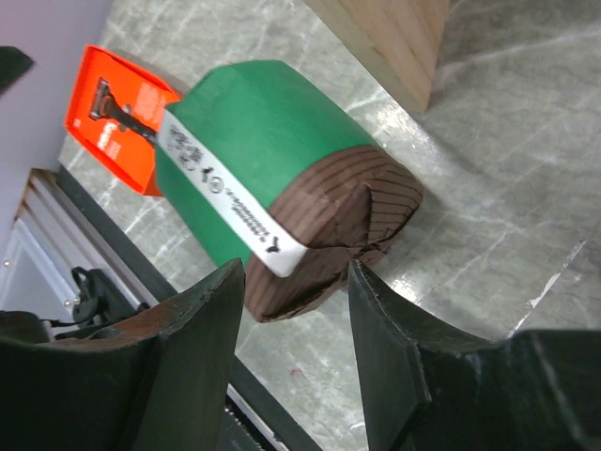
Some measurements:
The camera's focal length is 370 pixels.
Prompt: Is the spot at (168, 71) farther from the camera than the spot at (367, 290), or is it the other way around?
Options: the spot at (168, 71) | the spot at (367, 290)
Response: the spot at (168, 71)

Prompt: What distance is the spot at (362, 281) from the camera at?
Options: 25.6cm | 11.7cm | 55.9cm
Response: 11.7cm

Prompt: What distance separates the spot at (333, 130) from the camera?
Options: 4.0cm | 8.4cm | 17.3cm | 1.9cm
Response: 17.3cm

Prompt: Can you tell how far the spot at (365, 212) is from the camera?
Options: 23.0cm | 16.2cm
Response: 16.2cm

